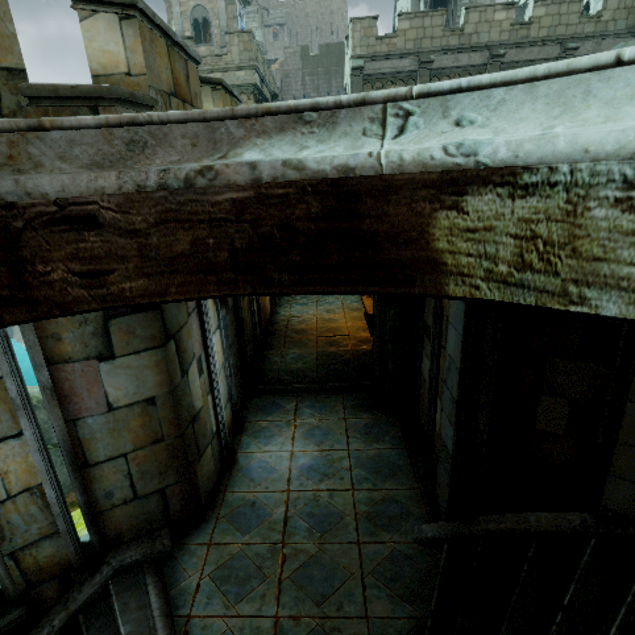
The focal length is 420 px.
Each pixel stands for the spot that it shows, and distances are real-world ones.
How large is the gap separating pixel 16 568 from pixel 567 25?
2707 cm

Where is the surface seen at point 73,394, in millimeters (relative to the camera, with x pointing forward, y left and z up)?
(4158, 2525, -797)

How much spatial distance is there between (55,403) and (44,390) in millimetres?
176

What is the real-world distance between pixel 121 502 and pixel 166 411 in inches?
48.0

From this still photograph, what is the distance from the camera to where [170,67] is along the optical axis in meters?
5.09

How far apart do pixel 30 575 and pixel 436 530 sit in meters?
4.66

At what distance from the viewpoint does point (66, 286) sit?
1.51 metres

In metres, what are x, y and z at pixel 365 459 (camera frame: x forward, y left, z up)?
(6.62, -0.75, -2.26)

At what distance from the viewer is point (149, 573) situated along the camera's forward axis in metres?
4.63

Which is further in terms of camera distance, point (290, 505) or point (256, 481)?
point (256, 481)

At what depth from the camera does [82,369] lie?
415 centimetres

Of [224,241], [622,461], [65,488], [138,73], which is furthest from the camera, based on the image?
[65,488]

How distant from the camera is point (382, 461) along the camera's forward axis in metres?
6.55

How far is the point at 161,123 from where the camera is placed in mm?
1492

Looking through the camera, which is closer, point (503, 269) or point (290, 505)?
point (503, 269)

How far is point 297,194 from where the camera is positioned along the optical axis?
152 centimetres

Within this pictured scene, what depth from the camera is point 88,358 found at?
164 inches

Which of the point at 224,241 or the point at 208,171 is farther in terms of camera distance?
the point at 224,241

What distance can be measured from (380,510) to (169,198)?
5254mm

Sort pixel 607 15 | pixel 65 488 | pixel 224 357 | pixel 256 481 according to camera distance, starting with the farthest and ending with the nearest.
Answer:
pixel 607 15 → pixel 65 488 → pixel 224 357 → pixel 256 481

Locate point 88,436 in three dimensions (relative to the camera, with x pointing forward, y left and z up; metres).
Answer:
(4.34, 2.48, -1.29)

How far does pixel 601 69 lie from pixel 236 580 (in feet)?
17.4

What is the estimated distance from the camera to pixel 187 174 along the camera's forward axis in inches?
57.6
